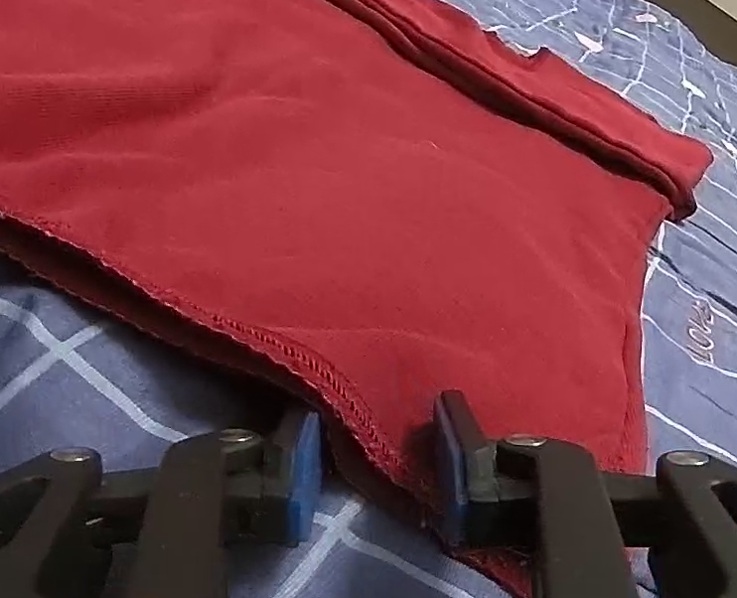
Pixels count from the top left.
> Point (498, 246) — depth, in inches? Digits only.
9.7
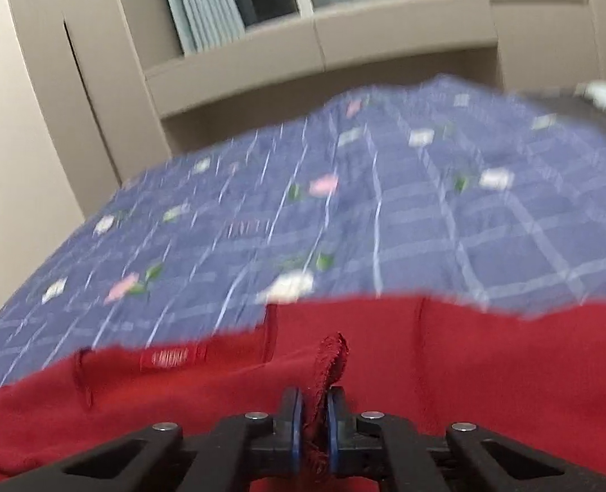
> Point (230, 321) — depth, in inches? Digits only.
13.2
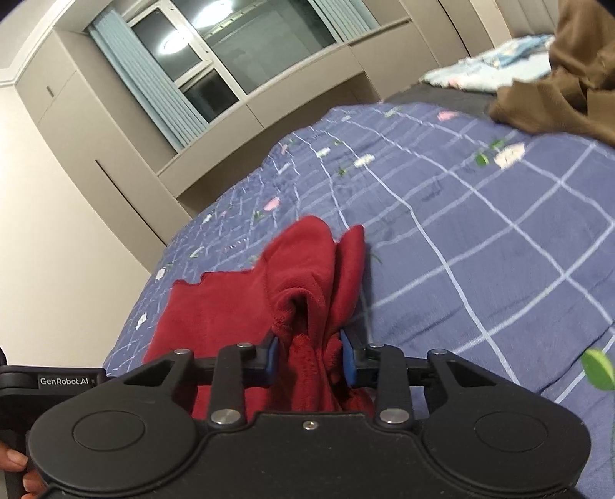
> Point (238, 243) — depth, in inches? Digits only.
22.1
